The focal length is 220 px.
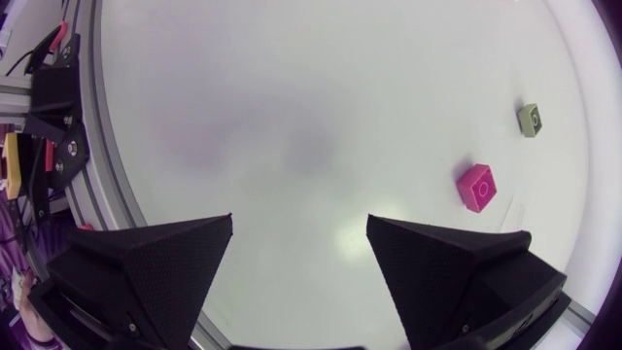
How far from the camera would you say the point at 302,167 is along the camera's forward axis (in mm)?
165

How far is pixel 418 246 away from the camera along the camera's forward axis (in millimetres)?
62

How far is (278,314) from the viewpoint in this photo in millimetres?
175

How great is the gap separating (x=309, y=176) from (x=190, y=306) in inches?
4.79

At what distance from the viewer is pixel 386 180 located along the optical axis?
16.6cm

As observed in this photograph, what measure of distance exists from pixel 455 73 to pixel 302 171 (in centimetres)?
17.1

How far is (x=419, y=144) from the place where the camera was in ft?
0.539

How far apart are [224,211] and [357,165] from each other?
111mm

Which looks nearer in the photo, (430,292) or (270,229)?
(430,292)

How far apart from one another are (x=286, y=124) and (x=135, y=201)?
16.0 centimetres

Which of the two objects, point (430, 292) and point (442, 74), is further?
point (442, 74)

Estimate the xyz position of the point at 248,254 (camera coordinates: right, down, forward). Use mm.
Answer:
(-45, 75, 170)

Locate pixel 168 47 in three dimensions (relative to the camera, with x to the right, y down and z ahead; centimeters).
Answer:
(-12.3, -10.7, 15.5)

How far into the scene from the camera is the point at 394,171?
6.52 inches

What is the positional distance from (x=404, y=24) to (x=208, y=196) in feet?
0.747

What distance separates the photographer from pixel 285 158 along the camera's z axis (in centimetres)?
16.4

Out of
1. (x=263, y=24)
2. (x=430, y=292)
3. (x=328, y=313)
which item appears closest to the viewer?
(x=430, y=292)

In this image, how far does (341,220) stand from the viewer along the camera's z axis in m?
0.168

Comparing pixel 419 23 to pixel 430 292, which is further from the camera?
pixel 419 23

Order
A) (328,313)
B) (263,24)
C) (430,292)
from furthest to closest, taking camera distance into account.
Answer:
1. (328,313)
2. (263,24)
3. (430,292)

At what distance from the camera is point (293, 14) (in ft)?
0.509

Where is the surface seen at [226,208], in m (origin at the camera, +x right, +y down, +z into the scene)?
(-0.060, 0.036, 0.167)

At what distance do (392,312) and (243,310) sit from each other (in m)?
0.150
